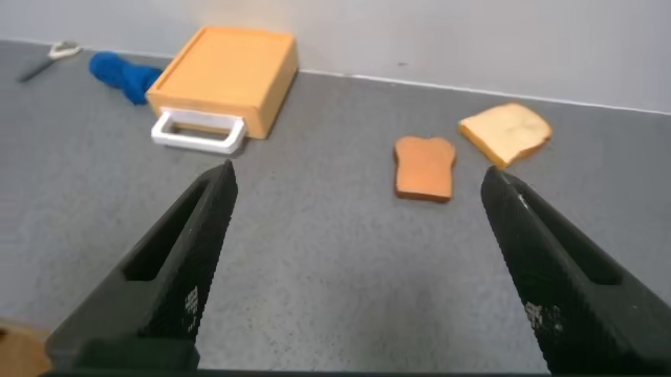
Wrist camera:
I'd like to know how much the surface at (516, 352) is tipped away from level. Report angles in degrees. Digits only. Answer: 0
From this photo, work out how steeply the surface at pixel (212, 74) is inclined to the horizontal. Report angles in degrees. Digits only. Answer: 0
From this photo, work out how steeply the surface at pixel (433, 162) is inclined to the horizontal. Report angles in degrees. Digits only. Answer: 1
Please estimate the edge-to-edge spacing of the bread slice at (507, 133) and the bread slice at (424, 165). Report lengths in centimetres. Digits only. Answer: 4.7
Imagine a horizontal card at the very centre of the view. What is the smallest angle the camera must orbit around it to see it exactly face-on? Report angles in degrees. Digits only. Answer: 36
